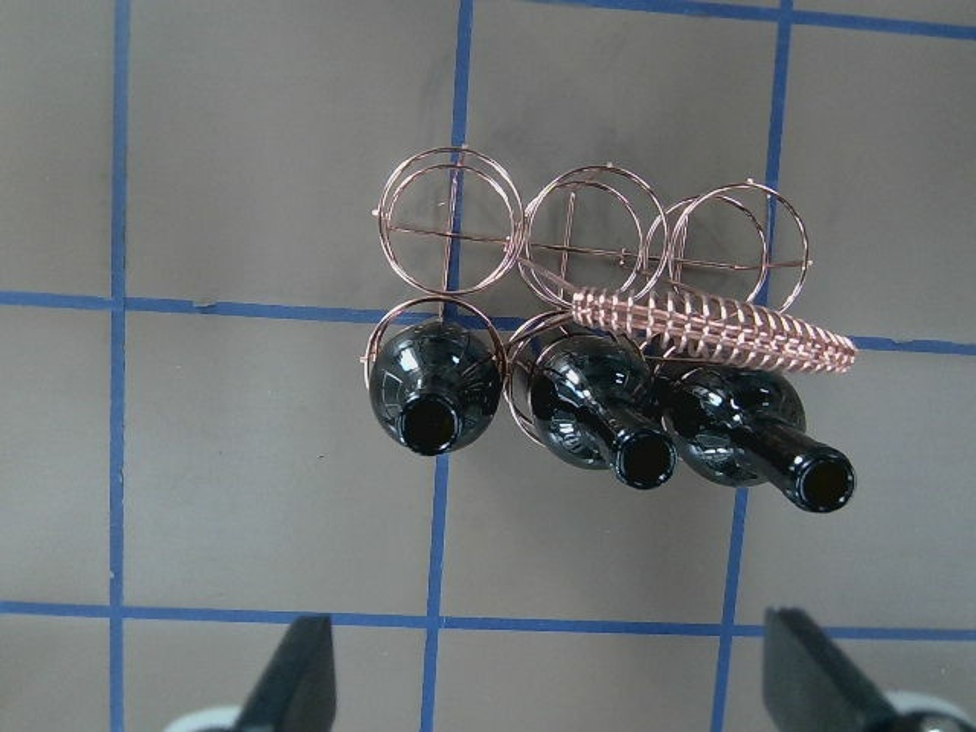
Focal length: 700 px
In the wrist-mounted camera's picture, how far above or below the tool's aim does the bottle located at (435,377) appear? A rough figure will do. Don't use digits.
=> up: four centimetres
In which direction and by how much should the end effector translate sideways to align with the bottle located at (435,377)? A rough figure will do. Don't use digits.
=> left: four centimetres
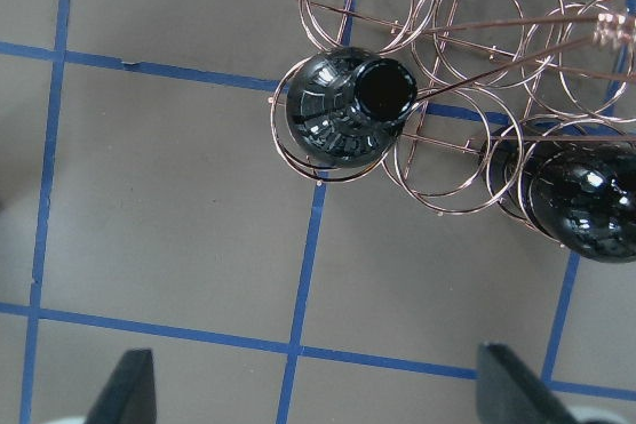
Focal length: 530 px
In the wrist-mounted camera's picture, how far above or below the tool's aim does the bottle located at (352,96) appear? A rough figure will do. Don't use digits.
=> up: eight centimetres
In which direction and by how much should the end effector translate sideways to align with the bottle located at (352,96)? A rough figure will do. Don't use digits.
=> right: two centimetres
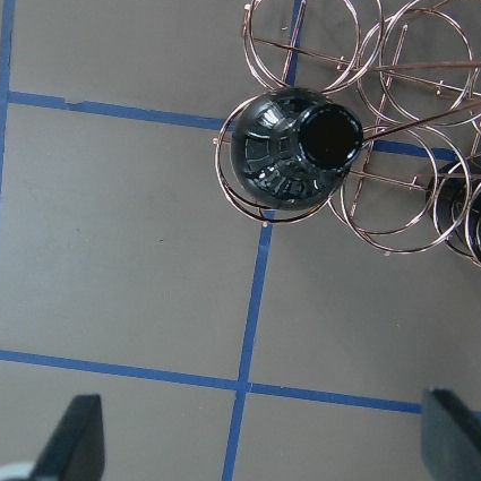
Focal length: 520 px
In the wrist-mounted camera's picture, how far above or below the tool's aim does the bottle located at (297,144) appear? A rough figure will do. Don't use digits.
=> up: eight centimetres
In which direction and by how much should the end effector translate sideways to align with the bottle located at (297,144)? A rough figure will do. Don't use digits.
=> right: two centimetres
